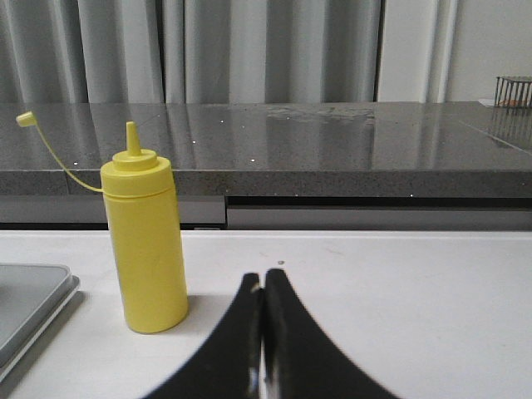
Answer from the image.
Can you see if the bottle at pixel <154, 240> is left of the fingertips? yes
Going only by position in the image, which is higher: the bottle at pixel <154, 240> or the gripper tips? In the image, the bottle at pixel <154, 240> appears higher than the gripper tips.
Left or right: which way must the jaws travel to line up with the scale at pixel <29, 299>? For the scale at pixel <29, 299>, it's left.
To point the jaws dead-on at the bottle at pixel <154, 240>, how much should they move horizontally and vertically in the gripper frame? It's 0.102 m left and 0.100 m down in the gripper's frame.
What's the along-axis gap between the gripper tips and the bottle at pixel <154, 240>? 0.228 m forward.
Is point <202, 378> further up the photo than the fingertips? No.
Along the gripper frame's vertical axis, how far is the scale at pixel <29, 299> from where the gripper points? The up/down move of the end effector in its own frame that lines it up with the scale at pixel <29, 299> is 0.170 m down.
